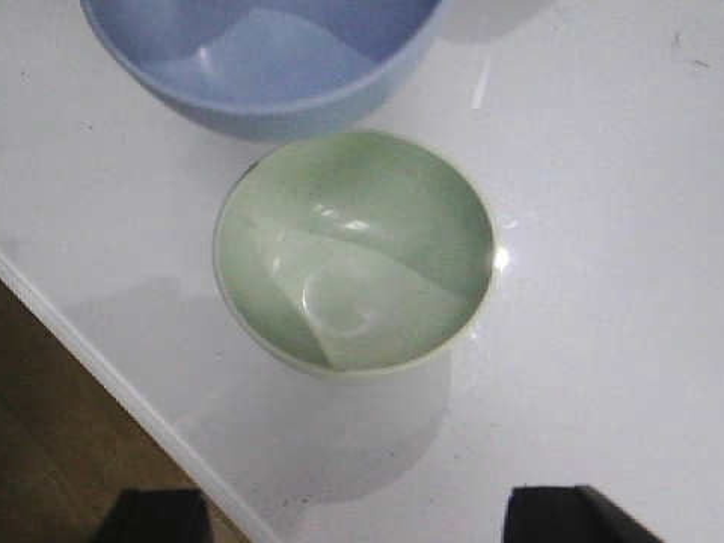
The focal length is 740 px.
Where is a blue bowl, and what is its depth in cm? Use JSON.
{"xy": [252, 68], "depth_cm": 31.4}
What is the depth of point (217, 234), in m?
0.334
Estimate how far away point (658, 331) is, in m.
0.398
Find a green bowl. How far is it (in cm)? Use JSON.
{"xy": [353, 240], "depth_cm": 39.4}
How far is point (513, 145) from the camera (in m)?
0.448
